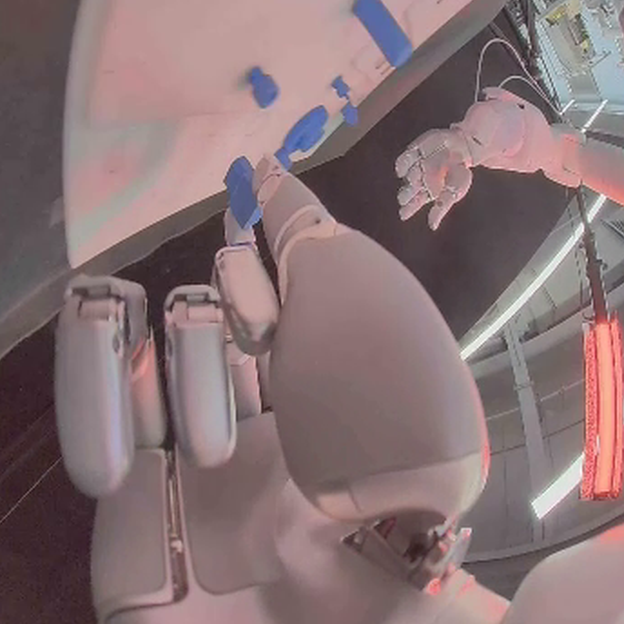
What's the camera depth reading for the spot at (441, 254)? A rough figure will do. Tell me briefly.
Looks like 1.12 m.
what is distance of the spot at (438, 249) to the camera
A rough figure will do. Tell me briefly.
1.10 m, roughly.
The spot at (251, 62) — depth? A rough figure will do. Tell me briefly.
Looks like 0.08 m.
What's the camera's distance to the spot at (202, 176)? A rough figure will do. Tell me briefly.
I'd say 0.18 m.
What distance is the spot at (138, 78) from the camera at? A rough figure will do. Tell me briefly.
Roughly 0.05 m.
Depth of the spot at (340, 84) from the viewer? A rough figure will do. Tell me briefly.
0.19 m or so.
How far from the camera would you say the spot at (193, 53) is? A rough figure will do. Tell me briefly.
Maybe 0.06 m.
